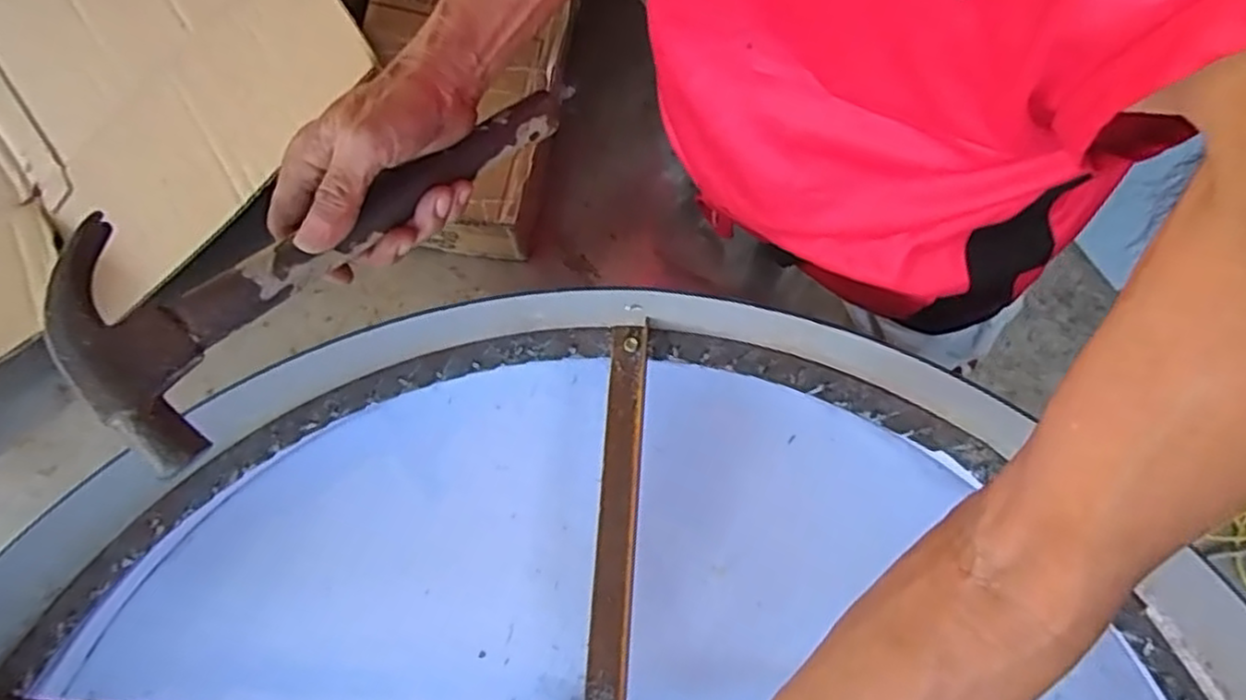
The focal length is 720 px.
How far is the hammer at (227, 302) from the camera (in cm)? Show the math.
Opposite edges: (154, 466), (563, 93)
Physical size across the view ≈ 29.9 cm
Size in the image = √((563 − 154)² + (466 − 93)²) = 554 px
Depth = focal length × physical size / size in the image = 720 × 29.9 / 554 = 38.9 cm
